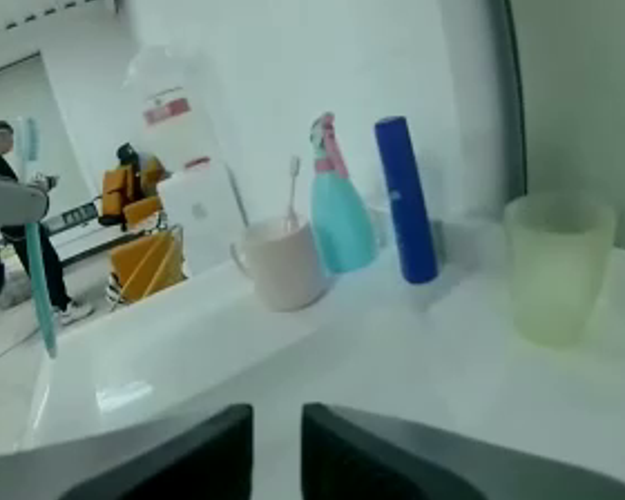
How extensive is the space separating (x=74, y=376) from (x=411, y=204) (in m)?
0.428

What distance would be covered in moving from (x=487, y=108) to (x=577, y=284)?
231mm

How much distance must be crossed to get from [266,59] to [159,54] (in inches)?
27.81

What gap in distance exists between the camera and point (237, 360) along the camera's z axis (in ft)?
1.078

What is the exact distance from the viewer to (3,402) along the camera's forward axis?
1.306 m

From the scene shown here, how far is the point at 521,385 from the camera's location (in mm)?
229

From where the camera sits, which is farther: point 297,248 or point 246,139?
point 246,139

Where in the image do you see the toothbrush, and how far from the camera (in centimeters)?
(41, 295), 21.2 centimeters

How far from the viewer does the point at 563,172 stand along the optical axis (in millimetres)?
373

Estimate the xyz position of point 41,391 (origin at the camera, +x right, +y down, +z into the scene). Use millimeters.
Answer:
(-316, 174, 311)

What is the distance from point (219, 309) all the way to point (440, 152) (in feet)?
1.084

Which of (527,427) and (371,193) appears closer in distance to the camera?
(527,427)

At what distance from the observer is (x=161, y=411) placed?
27.7cm

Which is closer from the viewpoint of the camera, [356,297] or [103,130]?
[356,297]

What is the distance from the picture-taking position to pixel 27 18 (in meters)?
2.700

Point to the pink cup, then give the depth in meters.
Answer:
(280,262), 0.360 meters

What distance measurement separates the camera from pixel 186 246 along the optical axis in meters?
1.266

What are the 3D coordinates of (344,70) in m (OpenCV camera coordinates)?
(0.051, -0.261, 0.456)

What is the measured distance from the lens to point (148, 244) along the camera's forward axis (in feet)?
4.400
